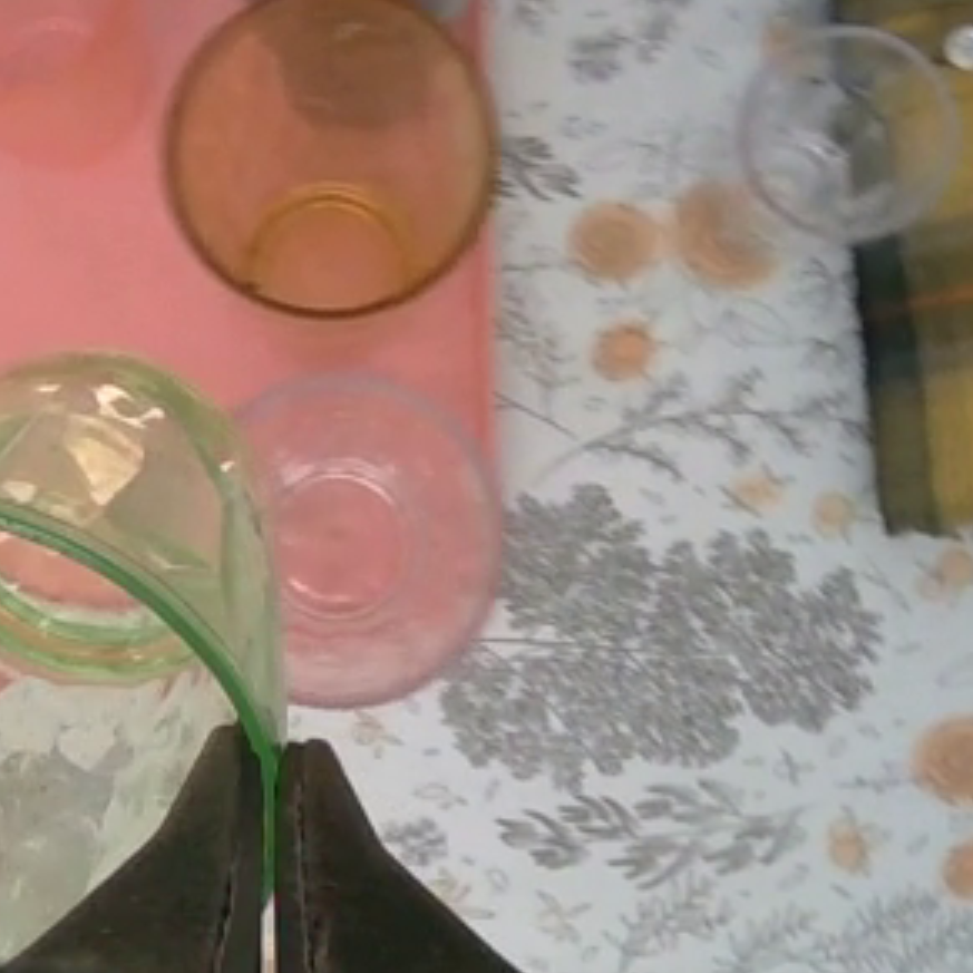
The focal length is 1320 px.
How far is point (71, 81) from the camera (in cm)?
46.0
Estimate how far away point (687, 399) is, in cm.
46.2
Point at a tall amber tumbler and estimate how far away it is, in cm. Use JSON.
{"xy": [329, 115], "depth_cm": 39.1}
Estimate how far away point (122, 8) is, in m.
0.453
